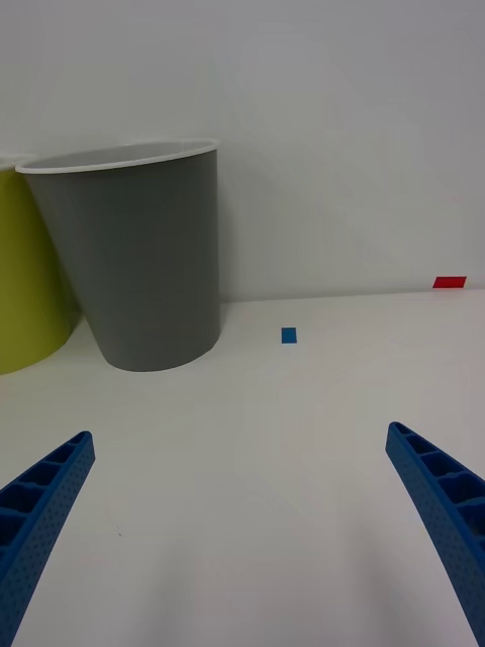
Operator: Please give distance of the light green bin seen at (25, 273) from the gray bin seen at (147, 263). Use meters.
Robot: 0.171 m.
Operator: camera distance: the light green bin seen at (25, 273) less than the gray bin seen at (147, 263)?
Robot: Nope.
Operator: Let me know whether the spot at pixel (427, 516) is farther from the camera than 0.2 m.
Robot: Nope.
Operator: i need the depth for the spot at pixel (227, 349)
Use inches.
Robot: 19.3 in.
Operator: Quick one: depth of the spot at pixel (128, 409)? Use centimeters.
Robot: 40.7 cm.
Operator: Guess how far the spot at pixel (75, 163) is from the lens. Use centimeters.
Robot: 47.4 cm.
